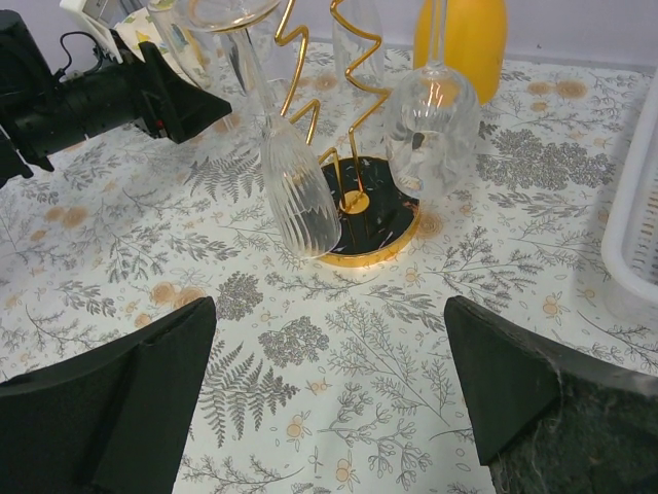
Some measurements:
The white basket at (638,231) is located 41.6 cm from the end effector's fingertips.
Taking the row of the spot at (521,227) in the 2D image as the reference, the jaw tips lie below it.
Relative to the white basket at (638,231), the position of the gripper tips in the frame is lower.
